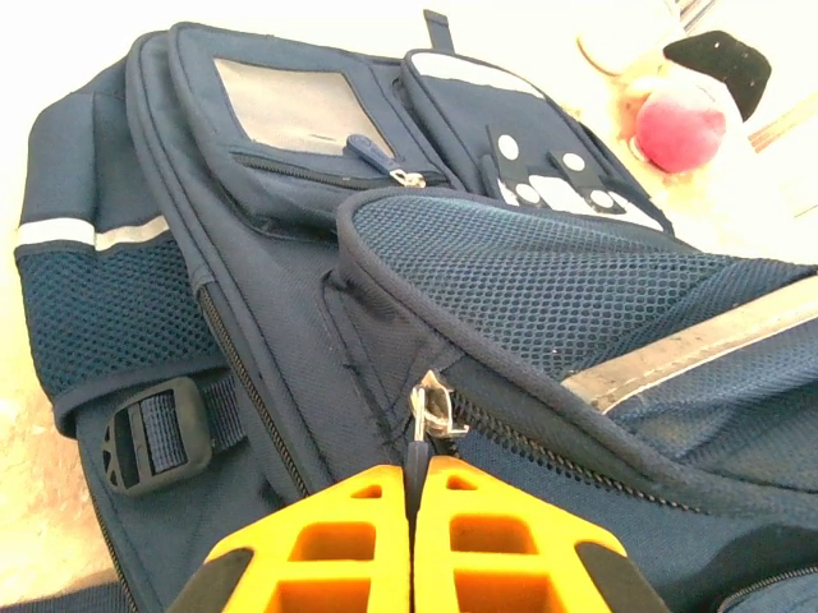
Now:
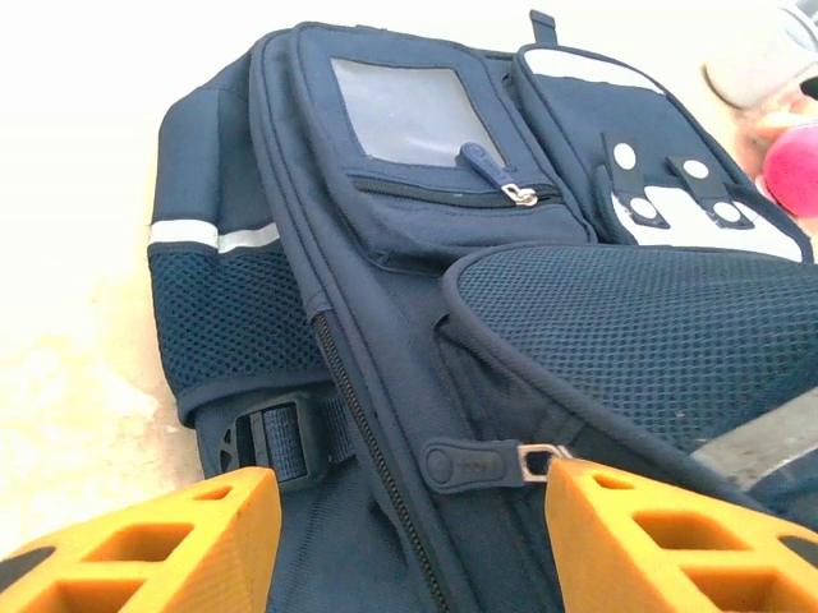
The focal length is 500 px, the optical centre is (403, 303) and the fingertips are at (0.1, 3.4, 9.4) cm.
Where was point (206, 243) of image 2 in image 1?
[80, 240]
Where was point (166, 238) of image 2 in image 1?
[34, 239]
